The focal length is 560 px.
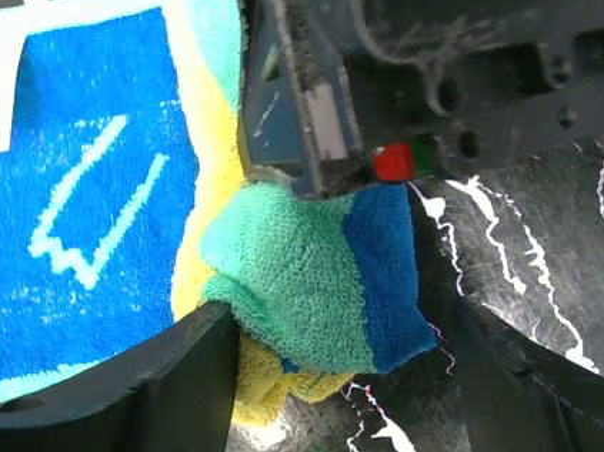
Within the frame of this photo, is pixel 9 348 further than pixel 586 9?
Yes

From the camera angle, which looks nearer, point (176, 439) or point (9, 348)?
point (176, 439)

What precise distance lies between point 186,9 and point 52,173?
8.5 centimetres

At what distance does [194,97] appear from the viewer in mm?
152

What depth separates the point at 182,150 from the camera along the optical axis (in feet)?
0.622

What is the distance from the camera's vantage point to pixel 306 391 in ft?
0.514

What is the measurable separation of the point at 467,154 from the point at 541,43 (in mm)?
17

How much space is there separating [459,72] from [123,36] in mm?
159

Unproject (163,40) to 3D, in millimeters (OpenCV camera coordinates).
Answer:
(-46, -62, 193)

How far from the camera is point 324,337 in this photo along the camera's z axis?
138 millimetres

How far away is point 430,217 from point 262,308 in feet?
0.241

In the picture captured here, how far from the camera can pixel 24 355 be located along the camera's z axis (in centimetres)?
19.3

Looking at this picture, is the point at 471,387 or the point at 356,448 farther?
the point at 356,448

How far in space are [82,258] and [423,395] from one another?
0.123m

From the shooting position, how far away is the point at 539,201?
0.177m

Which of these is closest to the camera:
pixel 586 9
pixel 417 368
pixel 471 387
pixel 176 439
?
pixel 586 9

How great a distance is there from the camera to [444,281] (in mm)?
181

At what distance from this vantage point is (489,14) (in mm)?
64

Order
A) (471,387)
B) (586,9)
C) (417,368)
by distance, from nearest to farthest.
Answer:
(586,9)
(471,387)
(417,368)

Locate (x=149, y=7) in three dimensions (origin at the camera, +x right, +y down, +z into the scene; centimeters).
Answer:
(-5.1, -7.4, 19.5)

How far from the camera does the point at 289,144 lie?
0.117 meters

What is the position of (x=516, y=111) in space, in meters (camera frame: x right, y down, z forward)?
(0.029, -0.016, 0.074)
